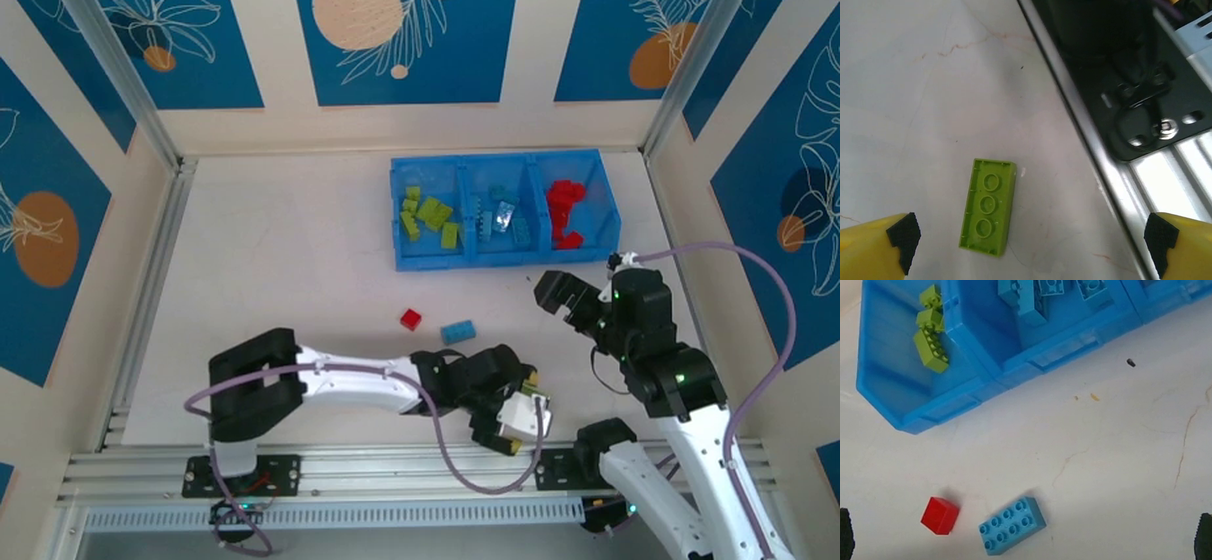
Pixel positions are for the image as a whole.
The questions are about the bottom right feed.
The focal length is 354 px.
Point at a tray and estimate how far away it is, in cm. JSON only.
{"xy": [895, 401], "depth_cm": 43.2}
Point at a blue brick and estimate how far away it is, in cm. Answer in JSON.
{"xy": [1012, 525], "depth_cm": 33.8}
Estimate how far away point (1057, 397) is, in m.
0.383
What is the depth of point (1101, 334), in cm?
33.0
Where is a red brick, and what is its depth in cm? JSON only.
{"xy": [940, 515], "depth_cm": 39.5}
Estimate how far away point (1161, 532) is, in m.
0.288
